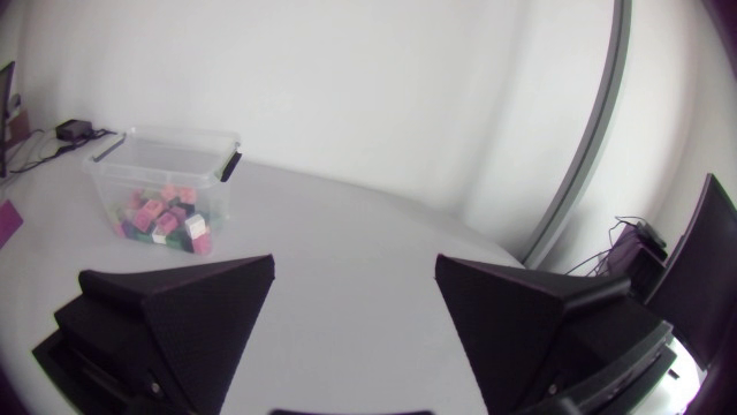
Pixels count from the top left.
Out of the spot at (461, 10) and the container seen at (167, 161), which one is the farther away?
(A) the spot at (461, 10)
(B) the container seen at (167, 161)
(A)
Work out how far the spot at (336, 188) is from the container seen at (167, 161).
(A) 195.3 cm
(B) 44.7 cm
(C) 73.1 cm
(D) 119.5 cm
(B)
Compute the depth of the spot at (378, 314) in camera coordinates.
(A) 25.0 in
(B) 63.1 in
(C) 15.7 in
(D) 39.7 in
(C)
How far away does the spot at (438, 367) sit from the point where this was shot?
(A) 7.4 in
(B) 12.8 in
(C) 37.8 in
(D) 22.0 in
(B)
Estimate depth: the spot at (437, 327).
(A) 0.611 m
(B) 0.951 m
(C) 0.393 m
(C)
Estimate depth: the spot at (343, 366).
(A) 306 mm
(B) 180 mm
(A)
